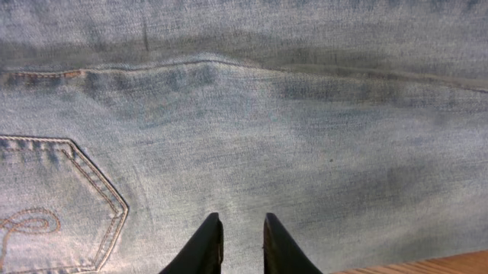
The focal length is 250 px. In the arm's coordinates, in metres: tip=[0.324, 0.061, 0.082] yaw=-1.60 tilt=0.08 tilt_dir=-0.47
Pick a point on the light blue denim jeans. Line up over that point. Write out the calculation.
Light blue denim jeans: pixel (242, 109)
Spot straight below the gripper: (239, 136)
Gap right in the image ≈ 0.002 m
Gap up in the image ≈ 0.021 m
Image right, in the arm's axes = (cos(yaw), sin(yaw)) = (cos(-1.60), sin(-1.60)) = (-0.029, -1.000)
Image up, in the arm's axes = (-sin(yaw), cos(yaw)) = (1.000, -0.029)
Move = gap right · image right + gap up · image up = 0.002 · (-0.029, -1.000) + 0.021 · (1.000, -0.029) = (0.021, -0.003) m
Target = tip + move = (0.324, 0.061) + (0.021, -0.003) = (0.345, 0.058) m
Distance to move = √(0.021² + (-0.003)²) = 0.021 m
Lined up already (within 0.02 m)? 0.021 ≥ 0.02, so no
